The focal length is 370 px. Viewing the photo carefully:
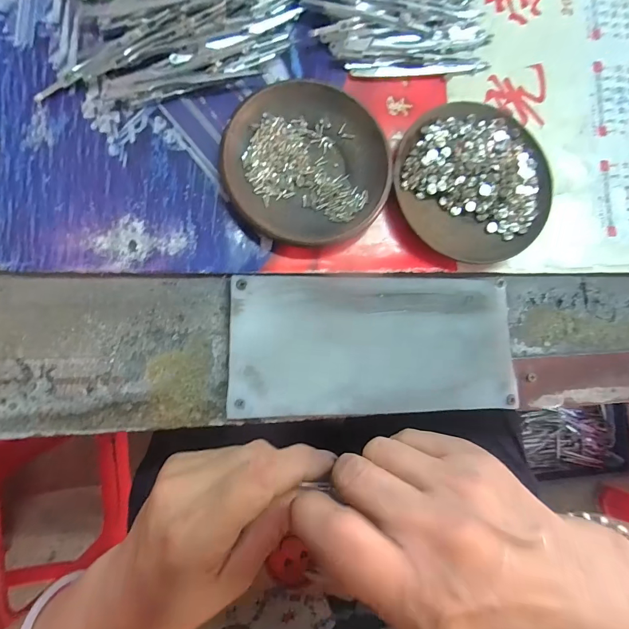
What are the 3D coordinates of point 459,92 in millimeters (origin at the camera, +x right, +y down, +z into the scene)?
(111, -170, 284)

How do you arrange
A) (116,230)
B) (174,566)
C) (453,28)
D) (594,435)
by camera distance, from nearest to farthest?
(174,566) → (116,230) → (453,28) → (594,435)

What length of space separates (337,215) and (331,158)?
1.70 inches

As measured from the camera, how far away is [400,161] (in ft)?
0.862

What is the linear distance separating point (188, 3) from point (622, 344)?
15.62 inches

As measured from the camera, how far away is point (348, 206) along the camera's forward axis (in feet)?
0.847

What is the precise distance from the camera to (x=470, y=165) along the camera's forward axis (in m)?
0.263

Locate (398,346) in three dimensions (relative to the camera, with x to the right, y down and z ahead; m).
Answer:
(0.059, 0.022, 0.260)

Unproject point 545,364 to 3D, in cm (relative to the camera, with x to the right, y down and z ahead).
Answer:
(17.1, 3.7, 27.5)

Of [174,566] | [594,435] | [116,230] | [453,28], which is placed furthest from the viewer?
[594,435]

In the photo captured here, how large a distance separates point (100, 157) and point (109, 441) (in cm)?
64.0

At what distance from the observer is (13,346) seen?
0.778 feet

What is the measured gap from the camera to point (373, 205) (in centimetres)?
25.8

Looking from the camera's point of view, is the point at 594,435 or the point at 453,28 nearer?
the point at 453,28

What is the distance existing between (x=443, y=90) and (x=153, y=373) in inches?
11.60

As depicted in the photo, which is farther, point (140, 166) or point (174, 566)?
point (140, 166)

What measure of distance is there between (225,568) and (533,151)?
33.0cm

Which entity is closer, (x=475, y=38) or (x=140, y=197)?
(x=140, y=197)

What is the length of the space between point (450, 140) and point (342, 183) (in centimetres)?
8.1

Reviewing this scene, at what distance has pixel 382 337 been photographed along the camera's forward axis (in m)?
0.258

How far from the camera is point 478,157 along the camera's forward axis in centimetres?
26.3

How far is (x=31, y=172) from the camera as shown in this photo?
0.803ft

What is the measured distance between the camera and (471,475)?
151mm
